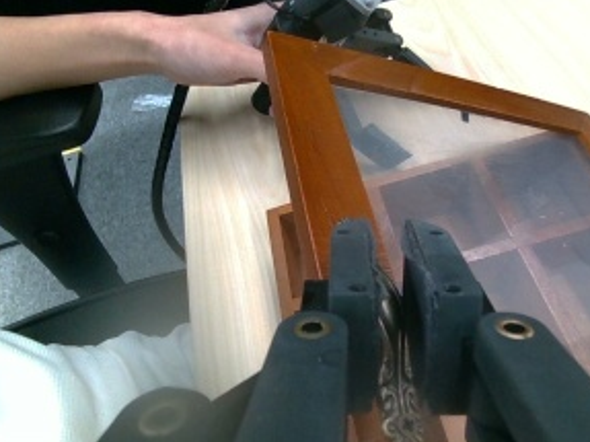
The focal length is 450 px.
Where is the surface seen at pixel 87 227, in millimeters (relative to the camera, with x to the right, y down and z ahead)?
(-212, 7, 489)

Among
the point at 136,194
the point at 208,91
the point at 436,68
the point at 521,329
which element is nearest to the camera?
the point at 521,329

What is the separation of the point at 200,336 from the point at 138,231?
40.56 inches

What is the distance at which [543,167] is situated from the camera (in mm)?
233

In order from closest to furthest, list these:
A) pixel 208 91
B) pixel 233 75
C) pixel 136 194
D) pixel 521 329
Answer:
pixel 521 329, pixel 233 75, pixel 208 91, pixel 136 194

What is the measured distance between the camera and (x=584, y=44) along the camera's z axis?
0.358 meters

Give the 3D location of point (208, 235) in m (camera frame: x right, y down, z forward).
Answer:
(-0.063, 0.011, 0.342)

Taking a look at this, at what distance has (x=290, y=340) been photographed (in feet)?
0.223

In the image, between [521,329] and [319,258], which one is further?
[319,258]

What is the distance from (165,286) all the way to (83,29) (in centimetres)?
25.8

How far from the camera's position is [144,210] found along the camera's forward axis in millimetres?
1299

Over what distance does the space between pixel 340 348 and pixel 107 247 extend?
129.4cm

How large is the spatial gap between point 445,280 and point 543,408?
29 millimetres

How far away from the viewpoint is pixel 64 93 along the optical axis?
368mm

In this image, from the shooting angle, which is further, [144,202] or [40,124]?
[144,202]

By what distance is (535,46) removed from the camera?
0.372 meters

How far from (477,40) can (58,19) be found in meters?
0.340

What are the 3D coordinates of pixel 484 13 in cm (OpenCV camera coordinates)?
(18.2, -20.0, 41.3)

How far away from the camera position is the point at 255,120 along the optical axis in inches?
15.79

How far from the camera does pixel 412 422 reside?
0.290ft

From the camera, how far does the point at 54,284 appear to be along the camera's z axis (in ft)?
3.984

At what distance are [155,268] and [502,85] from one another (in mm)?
999

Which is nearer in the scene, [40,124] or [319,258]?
[319,258]
